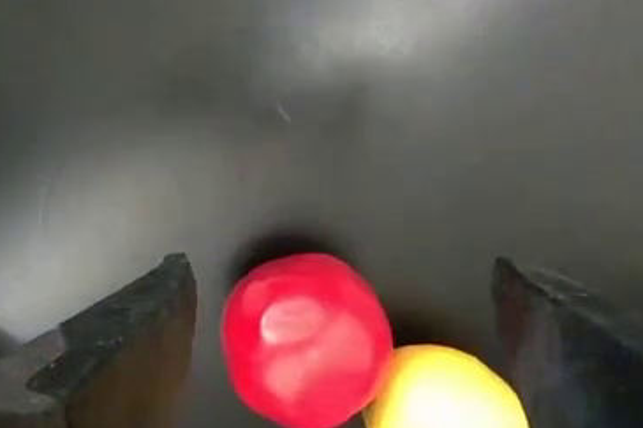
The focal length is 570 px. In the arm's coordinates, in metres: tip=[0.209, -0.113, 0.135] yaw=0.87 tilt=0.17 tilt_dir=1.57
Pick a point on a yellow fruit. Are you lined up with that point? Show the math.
Yellow fruit: pixel (444, 414)
Where the gripper would land: (277, 144)
Offset right in the picture ≈ 0.063 m
Offset up in the picture ≈ -0.105 m
Picture right, in the arm's axes = (cos(yaw), sin(yaw)) = (cos(0.87), sin(0.87)) = (0.645, 0.764)
Picture up, in the arm's axes = (-sin(yaw), cos(yaw)) = (-0.764, 0.645)
Move = offset right · picture right + offset up · picture up = 0.063 · (0.645, 0.764) + (-0.105) · (-0.764, 0.645) = (0.121, -0.020) m
New position = tip + move = (0.209, -0.113) + (0.121, -0.020) = (0.330, -0.133) m
Distance to move = √(0.121² + (-0.020)²) = 0.123 m
Lined up (within 0.02 m)? 0.123 ≥ 0.02, so no
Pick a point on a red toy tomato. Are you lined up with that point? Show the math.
Red toy tomato: pixel (303, 324)
Where the gripper would land: (277, 144)
Offset right in the picture ≈ 0.004 m
Offset up in the picture ≈ -0.058 m
Picture right, in the arm's axes = (cos(yaw), sin(yaw)) = (cos(0.87), sin(0.87)) = (0.645, 0.764)
Picture up, in the arm's axes = (-sin(yaw), cos(yaw)) = (-0.764, 0.645)
Move = offset right · picture right + offset up · picture up = 0.004 · (0.645, 0.764) + (-0.058) · (-0.764, 0.645) = (0.047, -0.034) m
New position = tip + move = (0.209, -0.113) + (0.047, -0.034) = (0.256, -0.147) m
Distance to move = √(0.047² + (-0.034)²) = 0.058 m
Lined up (within 0.02 m)? 0.058 ≥ 0.02, so no
